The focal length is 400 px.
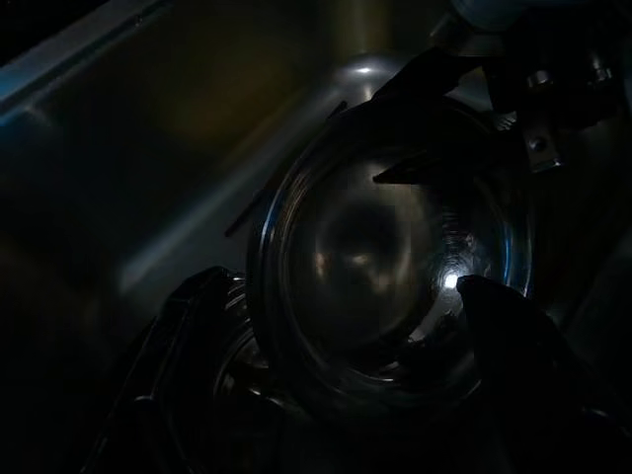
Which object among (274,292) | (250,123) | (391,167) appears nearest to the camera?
(274,292)

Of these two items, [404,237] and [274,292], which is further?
[404,237]

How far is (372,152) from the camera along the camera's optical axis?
0.598 feet

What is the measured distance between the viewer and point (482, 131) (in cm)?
19.9

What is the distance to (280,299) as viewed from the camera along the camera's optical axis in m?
0.14

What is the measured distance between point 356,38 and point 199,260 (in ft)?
0.97

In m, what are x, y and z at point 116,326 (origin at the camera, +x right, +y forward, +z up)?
(-0.175, 0.342, -0.080)

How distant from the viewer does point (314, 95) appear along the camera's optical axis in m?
0.46

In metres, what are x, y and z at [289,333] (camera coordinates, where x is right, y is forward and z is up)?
(-0.011, 0.145, -0.036)

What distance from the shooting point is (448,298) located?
0.18 meters

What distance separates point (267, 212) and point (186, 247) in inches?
10.48

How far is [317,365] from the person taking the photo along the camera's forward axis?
0.509 ft

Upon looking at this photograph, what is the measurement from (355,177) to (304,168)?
0.101 ft

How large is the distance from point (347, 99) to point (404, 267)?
0.33 metres

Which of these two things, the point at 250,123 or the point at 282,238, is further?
the point at 250,123

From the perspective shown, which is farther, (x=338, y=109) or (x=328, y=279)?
(x=338, y=109)

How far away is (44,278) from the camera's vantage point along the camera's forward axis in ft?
1.01

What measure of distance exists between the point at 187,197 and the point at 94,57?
14.2cm

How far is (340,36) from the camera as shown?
1.435ft

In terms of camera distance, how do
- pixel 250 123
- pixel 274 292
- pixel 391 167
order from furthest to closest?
1. pixel 250 123
2. pixel 391 167
3. pixel 274 292

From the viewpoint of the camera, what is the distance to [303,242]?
6.45 inches

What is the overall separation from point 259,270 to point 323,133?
0.199 ft

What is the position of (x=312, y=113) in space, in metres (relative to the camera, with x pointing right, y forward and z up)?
(-0.008, 0.458, 0.138)
